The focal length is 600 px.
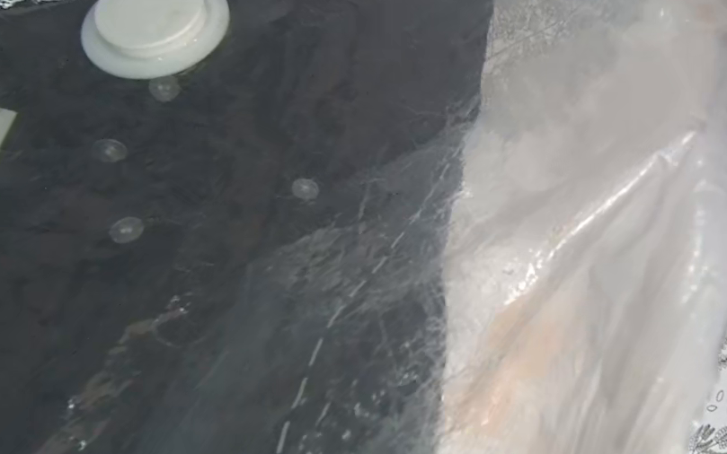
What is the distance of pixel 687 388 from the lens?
1.008 feet

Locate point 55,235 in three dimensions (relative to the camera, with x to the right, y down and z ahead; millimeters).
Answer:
(-111, 3, 259)

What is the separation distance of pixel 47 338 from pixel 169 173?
0.233 feet

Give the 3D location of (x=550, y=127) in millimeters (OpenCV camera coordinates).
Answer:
(104, -51, 320)

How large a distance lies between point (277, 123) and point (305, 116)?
0.012 m

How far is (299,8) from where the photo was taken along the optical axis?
0.959 ft

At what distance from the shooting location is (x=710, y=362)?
0.311m

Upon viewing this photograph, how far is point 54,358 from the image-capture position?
252 mm

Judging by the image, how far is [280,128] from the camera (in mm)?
278

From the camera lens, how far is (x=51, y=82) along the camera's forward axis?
0.887 feet

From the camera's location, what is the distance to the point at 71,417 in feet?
0.822

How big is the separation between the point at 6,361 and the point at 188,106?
0.361ft

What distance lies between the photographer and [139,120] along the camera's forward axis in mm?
274

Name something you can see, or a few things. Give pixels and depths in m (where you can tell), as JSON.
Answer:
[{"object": "round white valve cap", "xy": [155, 21], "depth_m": 0.278}, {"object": "crinkly transparent vacuum bag", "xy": [604, 246]}, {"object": "folded black shirt", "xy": [93, 293], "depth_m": 0.257}]
